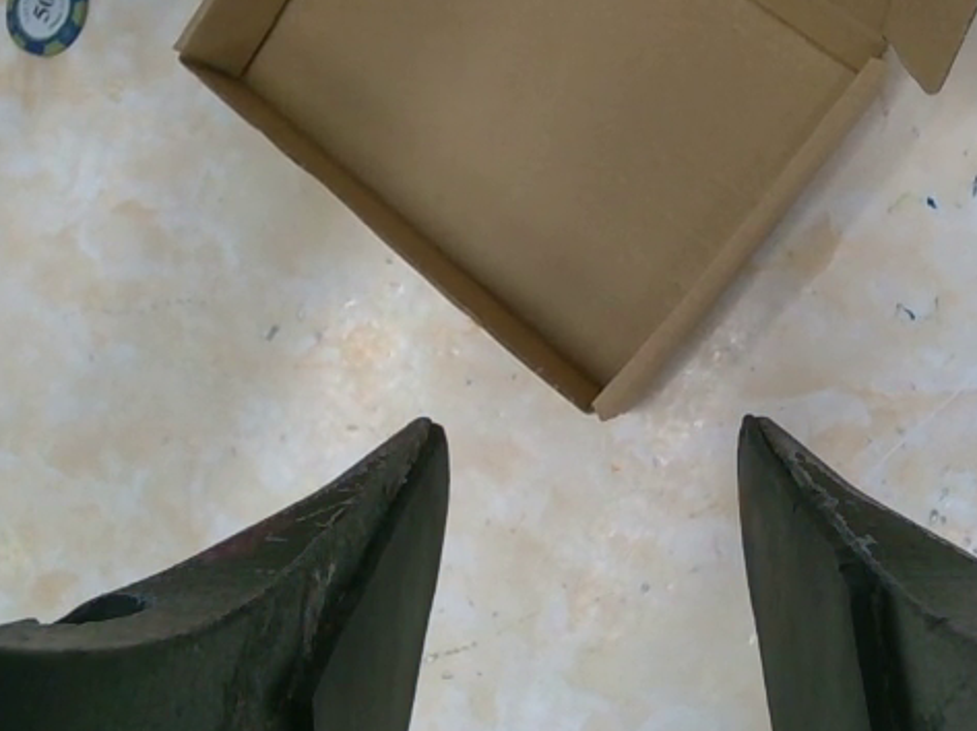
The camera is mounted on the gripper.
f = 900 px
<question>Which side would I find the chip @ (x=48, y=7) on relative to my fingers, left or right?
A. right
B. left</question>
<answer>B.</answer>
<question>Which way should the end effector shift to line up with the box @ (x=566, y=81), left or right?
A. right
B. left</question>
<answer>B.</answer>
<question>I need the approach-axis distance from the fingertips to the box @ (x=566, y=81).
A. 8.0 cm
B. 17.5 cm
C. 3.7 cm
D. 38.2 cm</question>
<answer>B.</answer>
